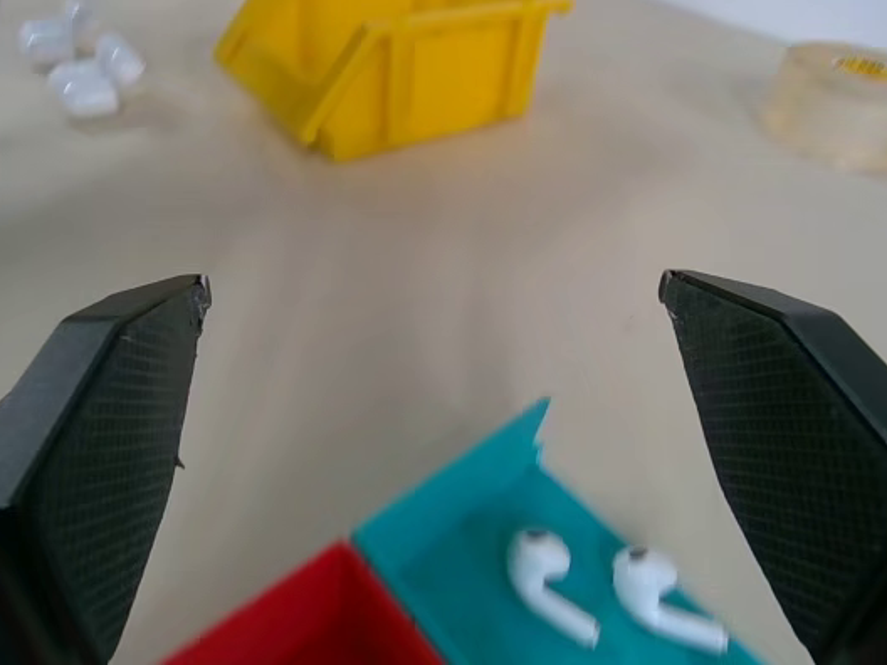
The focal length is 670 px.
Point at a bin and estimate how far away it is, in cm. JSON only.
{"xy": [390, 51], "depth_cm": 34.7}
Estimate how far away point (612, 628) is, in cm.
17.4
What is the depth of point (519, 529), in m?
0.197
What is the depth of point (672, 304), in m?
0.101
